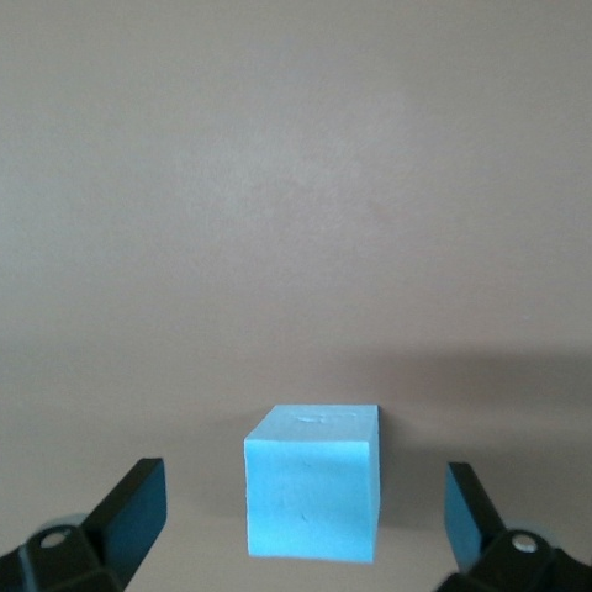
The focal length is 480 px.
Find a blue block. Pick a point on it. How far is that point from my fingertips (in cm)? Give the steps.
Where the fingertips would meet: at (309, 471), depth ≈ 16.4 cm
Blue block: at (312, 481), depth ≈ 21.3 cm
Ahead = object depth - fingertip depth = 21.3 - 16.4 = 4.9 cm
Right of the fingertips ≈ -0.2 cm
Down from the fingertips ≈ 2.3 cm
Distance = √(ahead² + right² + down²) = √(4.9² + (-0.2)² + 2.3²) = 5.4 cm
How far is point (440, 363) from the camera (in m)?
0.272
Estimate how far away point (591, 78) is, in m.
0.252
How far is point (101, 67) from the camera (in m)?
0.288
